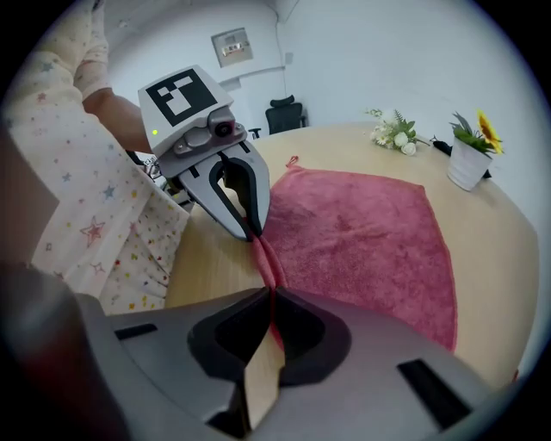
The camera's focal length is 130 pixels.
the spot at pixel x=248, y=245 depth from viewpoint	16.4 centimetres
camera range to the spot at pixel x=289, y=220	17.7 centimetres
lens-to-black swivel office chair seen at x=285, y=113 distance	145.1 centimetres
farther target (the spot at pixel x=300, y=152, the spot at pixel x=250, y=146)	the spot at pixel x=300, y=152
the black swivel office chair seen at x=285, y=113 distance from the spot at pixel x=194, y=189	198.5 centimetres
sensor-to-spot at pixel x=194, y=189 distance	11.9 centimetres
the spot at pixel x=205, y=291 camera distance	13.3 centimetres
